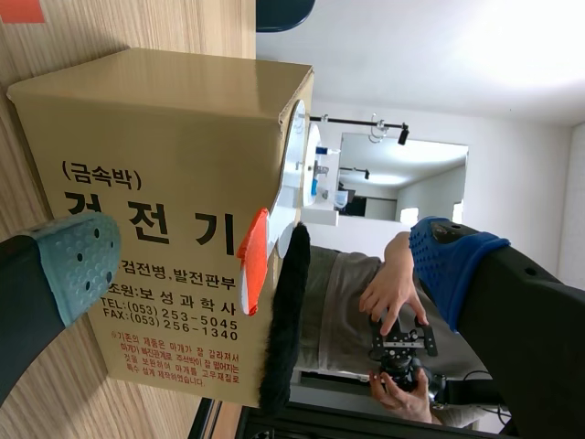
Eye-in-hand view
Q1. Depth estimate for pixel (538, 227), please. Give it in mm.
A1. approximately 2357 millimeters

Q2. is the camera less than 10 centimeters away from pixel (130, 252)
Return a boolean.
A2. false

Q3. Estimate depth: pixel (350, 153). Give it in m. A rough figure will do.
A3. approximately 2.65 meters

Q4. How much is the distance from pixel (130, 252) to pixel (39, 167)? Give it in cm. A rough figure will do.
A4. approximately 5 centimeters

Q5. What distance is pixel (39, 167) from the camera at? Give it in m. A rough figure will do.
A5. approximately 0.14 meters

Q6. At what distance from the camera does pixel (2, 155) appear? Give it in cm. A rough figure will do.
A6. approximately 13 centimeters

